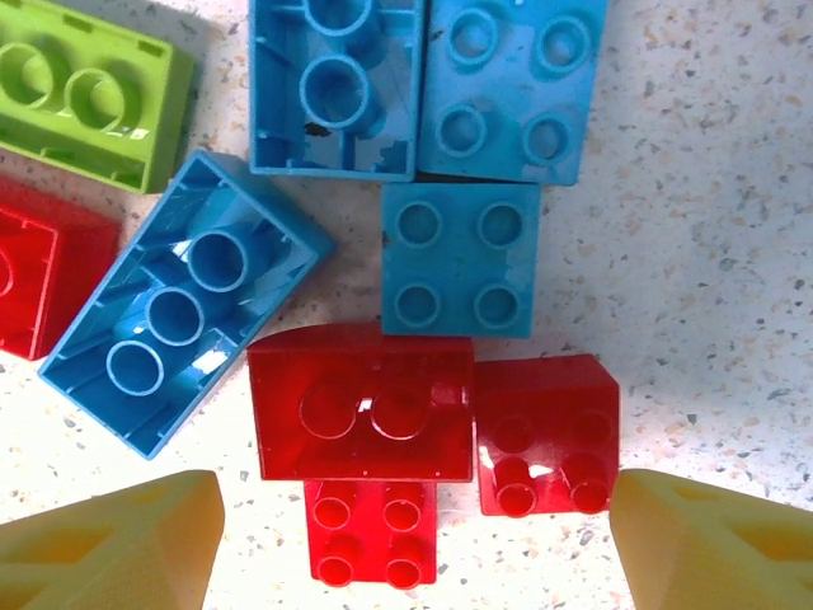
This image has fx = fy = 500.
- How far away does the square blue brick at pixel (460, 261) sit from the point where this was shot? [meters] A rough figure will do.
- approximately 0.10 m
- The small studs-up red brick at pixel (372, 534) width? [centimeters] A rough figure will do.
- approximately 3 cm
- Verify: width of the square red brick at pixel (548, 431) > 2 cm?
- yes
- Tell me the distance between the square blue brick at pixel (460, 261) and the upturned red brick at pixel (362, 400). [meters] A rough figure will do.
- approximately 0.04 m
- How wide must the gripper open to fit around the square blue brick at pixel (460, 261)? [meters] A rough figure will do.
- approximately 0.03 m
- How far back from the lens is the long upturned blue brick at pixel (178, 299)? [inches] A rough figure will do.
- approximately 4 in
